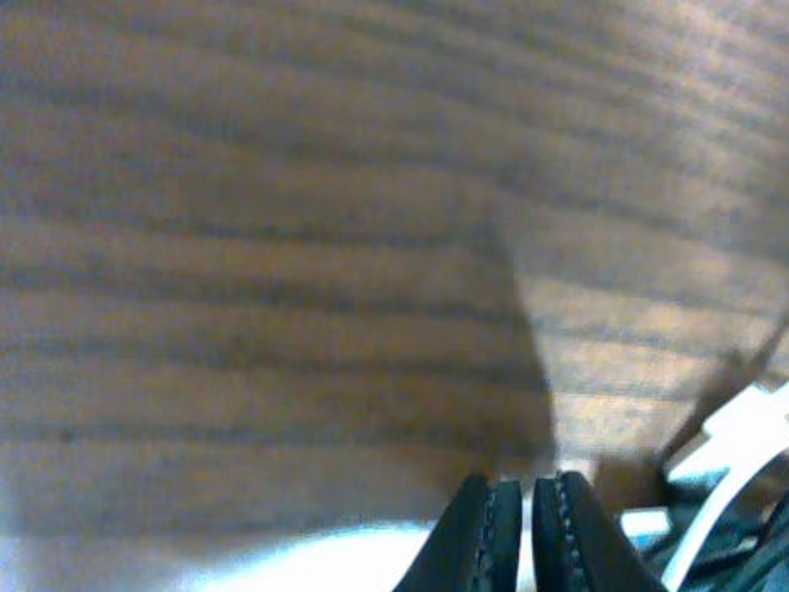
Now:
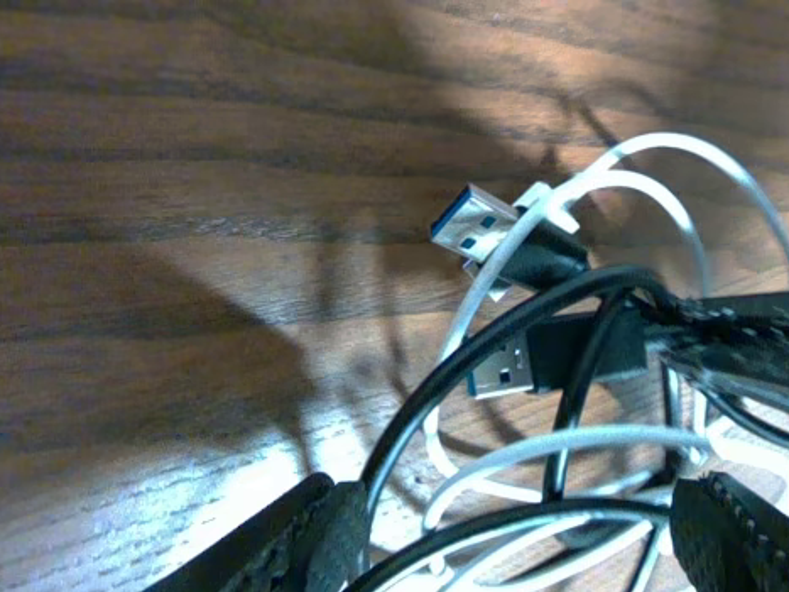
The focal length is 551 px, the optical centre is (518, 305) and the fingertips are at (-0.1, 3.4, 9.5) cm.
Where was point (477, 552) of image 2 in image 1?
out of view
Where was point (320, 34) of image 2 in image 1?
[556, 258]
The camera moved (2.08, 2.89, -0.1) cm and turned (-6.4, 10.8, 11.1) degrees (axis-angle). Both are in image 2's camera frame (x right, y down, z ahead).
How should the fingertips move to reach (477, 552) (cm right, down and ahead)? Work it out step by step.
Same point in image 1: out of view, so can't triangulate
Estimated depth ≈ 13.2 cm
Right of the camera = (x − centre x) × depth / focal length = (477 − 518) × 13.2 / 551 = -1.0 cm
Down from the camera = (y − centre y) × depth / focal length = (552 − 305) × 13.2 / 551 = 5.9 cm
Offset = (right, down, depth) − fingertips = (-1.0, 5.9, 13.2) − (-0.1, 3.4, 9.5) = (-0.9, 2.5, 3.7) cm
Is that point where the fingertips would close? no
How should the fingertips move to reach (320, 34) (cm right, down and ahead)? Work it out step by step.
Same point in image 1: (556, 258)
Lens distortion: small
Without the rotation = (556, 258) rotated by (6.4, -10.8, -11.1) degrees = (436, 198)
Parallax in y = 198 − 34 = 164 px
Pixels from centre = 198 − 305 = -107 px
Depth = (focal length × move down − pixels from centre × move ahead) / parallax = (551 × 2.89 − (-107) × (-0.1)) / 164 = (1592.39 − 10.7) / 164 = 1581.69 / 164 = 9.6 cm
Right of the camera = (x − centre x) × depth / focal length = (320 − 518) × 9.6 / 551 = -3.4 cm
Down from the camera = (y − centre y) × depth / focal length = (34 − 305) × 9.6 / 551 = -4.7 cm
Offset = (right, down, depth) − fingertips = (-3.4, -4.7, 9.6) − (-0.1, 3.4, 9.5) = (-3.3, -8.1, 0.1) cm
Is that point where the fingertips would close? no
